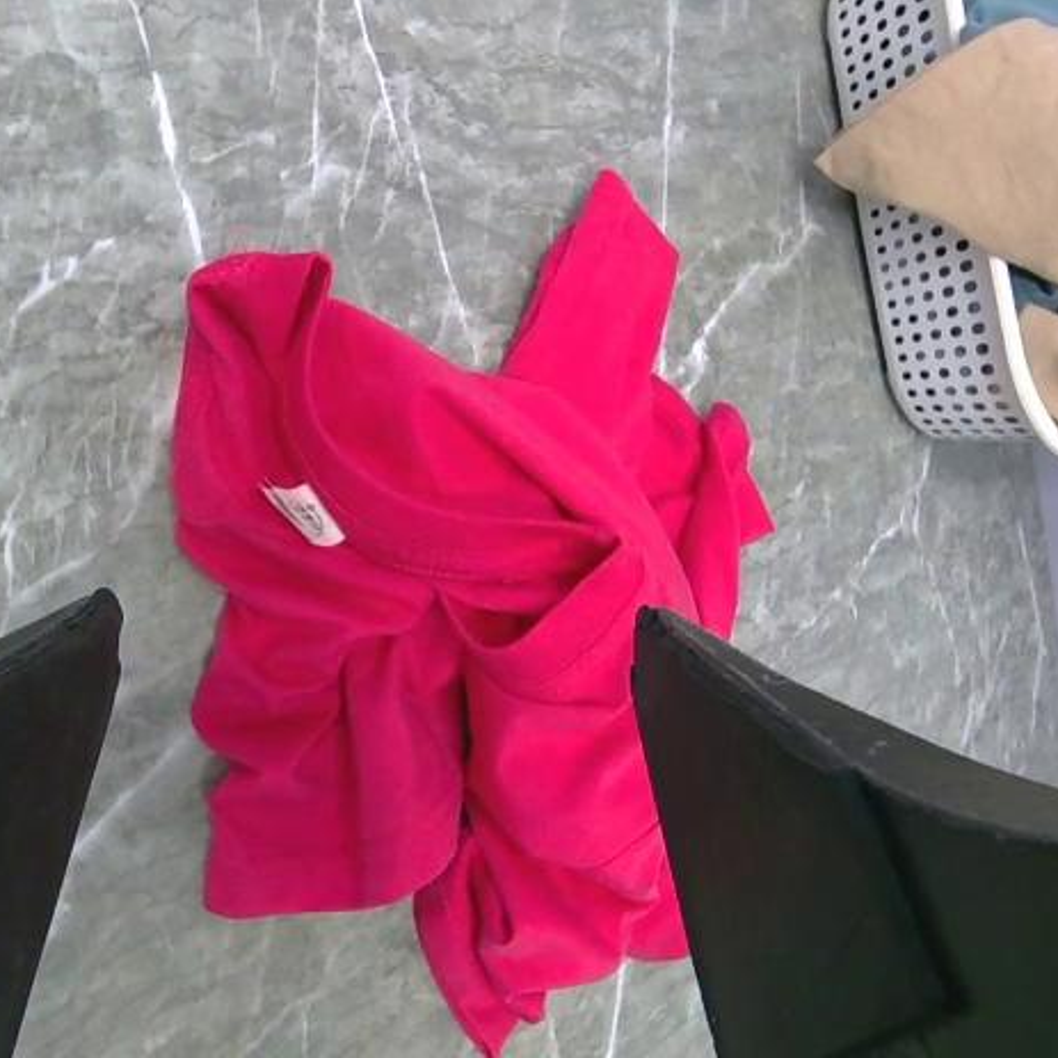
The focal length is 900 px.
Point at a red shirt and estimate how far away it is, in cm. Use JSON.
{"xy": [414, 704], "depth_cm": 32.1}
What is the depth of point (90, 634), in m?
0.136
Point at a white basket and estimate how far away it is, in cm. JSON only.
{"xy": [963, 382], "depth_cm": 50.6}
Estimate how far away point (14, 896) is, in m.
0.111
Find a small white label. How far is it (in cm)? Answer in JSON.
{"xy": [302, 508], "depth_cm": 29.9}
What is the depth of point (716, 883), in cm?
10.7
